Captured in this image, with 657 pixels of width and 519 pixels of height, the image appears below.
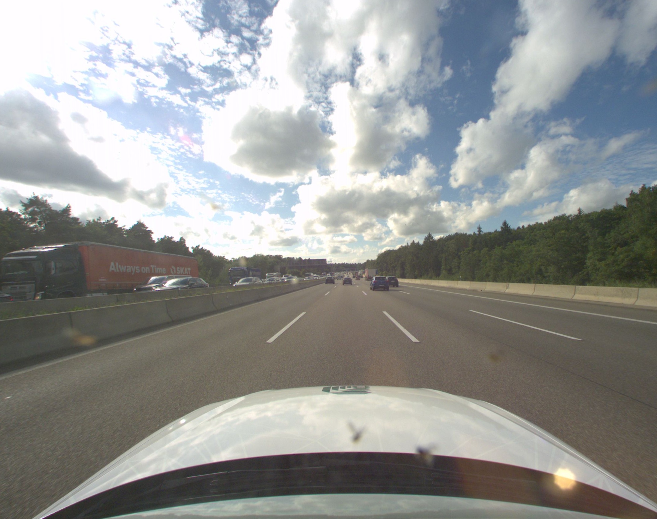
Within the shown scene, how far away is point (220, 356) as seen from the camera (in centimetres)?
570

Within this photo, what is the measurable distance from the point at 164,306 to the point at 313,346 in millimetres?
6704

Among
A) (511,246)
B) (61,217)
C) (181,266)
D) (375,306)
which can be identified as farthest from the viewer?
(511,246)

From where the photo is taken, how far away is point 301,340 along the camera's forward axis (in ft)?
23.2

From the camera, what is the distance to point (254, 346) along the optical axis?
645 centimetres

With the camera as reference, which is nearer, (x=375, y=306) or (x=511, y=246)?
(x=375, y=306)

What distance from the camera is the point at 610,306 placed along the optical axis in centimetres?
1217

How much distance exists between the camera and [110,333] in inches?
307

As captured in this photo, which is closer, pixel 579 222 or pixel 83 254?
pixel 83 254

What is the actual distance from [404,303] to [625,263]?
38.5 metres

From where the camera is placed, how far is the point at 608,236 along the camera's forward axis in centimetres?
5744

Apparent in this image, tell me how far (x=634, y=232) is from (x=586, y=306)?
5422 centimetres

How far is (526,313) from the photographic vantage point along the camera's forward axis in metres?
10.6

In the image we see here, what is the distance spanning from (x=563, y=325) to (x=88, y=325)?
12800mm

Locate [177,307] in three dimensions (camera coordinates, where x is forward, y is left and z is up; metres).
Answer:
(11.14, 5.65, -1.80)

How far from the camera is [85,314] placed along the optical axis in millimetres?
7371

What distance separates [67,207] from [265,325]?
228 ft

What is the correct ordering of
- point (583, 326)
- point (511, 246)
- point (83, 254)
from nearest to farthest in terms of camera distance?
point (583, 326) < point (83, 254) < point (511, 246)

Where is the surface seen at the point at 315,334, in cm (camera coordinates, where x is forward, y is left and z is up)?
(766, 34, -199)

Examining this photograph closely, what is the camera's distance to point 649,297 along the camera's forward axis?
11.7 m

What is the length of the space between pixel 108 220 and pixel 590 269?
101m

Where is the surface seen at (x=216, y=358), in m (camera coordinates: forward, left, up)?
(5.57, 2.13, -1.88)

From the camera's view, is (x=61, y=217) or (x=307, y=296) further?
(x=61, y=217)
